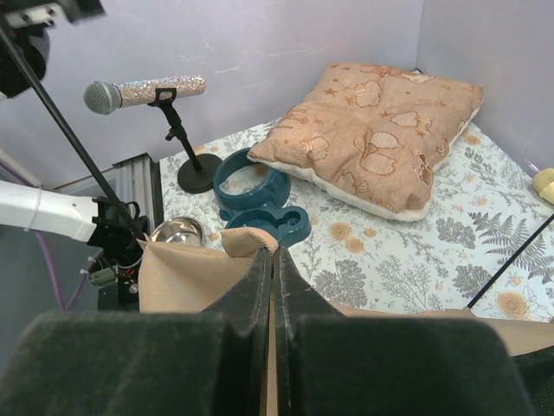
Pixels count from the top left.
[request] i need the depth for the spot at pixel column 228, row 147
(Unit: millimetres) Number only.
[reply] 836
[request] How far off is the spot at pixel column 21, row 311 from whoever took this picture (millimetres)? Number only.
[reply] 672
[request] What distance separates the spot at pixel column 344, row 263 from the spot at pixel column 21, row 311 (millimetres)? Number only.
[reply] 644
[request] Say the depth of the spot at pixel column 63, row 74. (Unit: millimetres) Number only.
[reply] 681
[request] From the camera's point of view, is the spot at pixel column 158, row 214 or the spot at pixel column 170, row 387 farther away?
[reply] spot at pixel column 158, row 214
